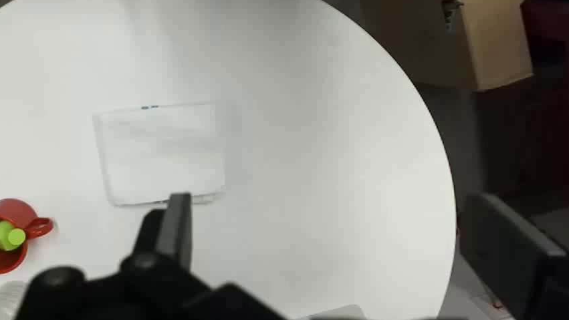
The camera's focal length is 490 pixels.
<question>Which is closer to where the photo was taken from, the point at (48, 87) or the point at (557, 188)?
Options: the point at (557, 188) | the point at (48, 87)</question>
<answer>the point at (48, 87)</answer>
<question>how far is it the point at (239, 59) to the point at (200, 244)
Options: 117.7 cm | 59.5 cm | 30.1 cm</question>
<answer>30.1 cm</answer>
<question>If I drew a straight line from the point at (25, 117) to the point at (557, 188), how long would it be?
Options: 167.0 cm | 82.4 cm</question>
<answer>167.0 cm</answer>
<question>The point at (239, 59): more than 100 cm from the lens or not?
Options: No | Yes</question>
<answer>No</answer>
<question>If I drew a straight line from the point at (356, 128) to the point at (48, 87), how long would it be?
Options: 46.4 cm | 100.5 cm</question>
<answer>46.4 cm</answer>
